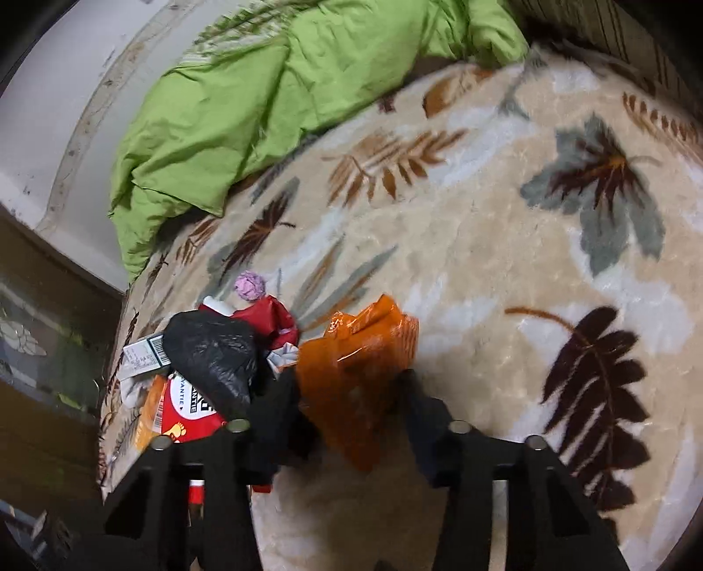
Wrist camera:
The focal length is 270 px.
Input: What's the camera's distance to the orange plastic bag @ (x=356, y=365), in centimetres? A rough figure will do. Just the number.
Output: 10
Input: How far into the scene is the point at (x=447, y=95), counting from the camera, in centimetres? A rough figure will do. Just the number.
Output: 25
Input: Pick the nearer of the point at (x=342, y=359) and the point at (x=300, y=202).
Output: point at (x=342, y=359)
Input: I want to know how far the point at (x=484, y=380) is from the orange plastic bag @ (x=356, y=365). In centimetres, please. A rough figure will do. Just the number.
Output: 6
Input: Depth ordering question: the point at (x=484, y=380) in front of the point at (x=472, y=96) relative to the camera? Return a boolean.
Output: true
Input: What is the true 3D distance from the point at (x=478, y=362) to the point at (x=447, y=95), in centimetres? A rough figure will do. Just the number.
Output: 33
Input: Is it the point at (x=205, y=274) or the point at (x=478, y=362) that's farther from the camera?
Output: point at (x=205, y=274)
